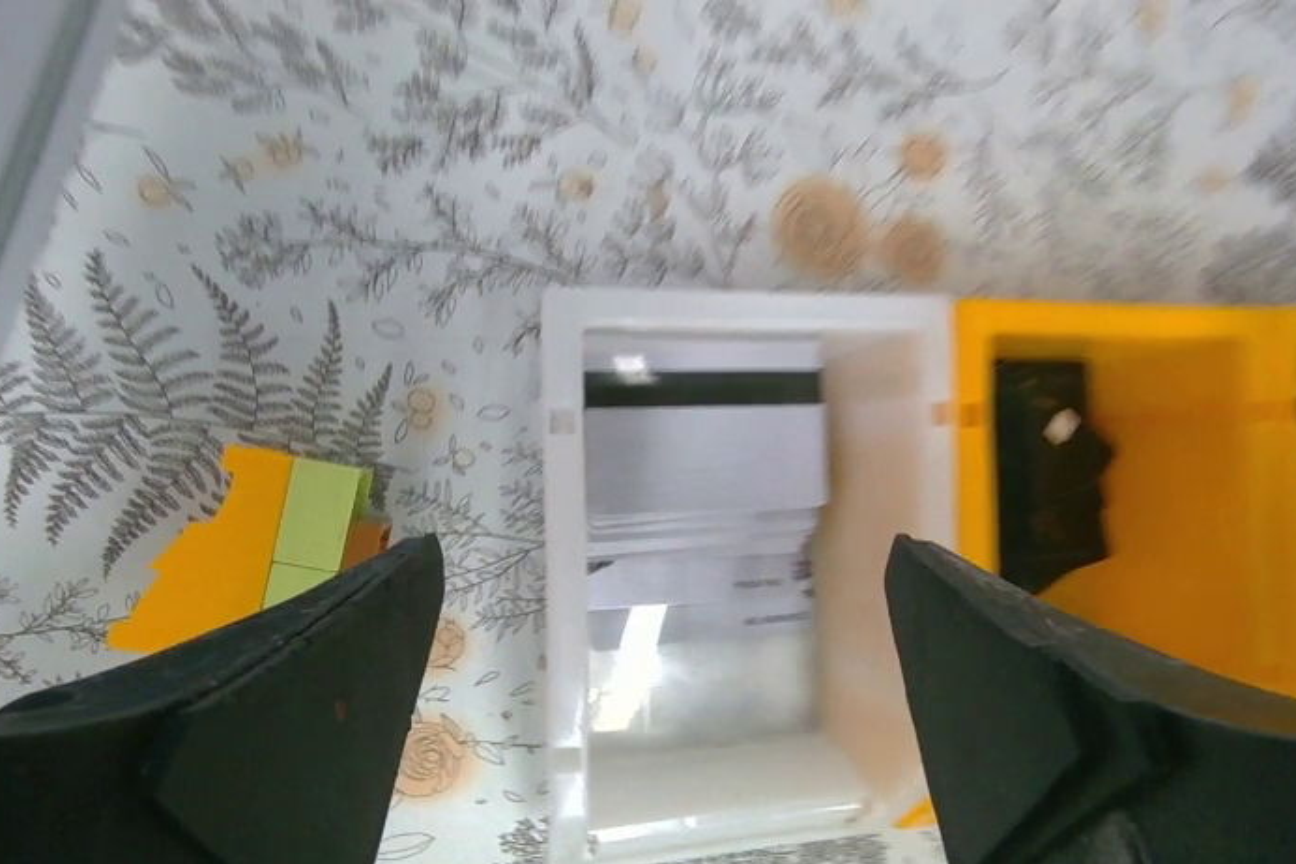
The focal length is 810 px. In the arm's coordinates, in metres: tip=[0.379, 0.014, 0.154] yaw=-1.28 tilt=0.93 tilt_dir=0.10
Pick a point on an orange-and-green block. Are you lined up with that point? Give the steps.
Orange-and-green block: pixel (288, 532)
Spot straight below the gripper: (583, 526)
Gap right in the image ≈ -0.089 m
Gap up in the image ≈ 0.000 m
Image right, in the arm's axes = (cos(yaw), sin(yaw)) = (cos(-1.28), sin(-1.28)) = (0.287, -0.958)
Image up, in the arm's axes = (-sin(yaw), cos(yaw)) = (0.958, 0.287)
Move = gap right × image right + gap up × image up = -0.089 × (0.287, -0.958) + 0.000 × (0.958, 0.287) = (-0.026, 0.085) m
Goal = tip + move = (0.379, 0.014) + (-0.026, 0.085) = (0.353, 0.099) m
Distance to move = √((-0.026)² + 0.085²) = 0.089 m
Lined up (within 0.02 m)? 0.089 ≥ 0.02, so no
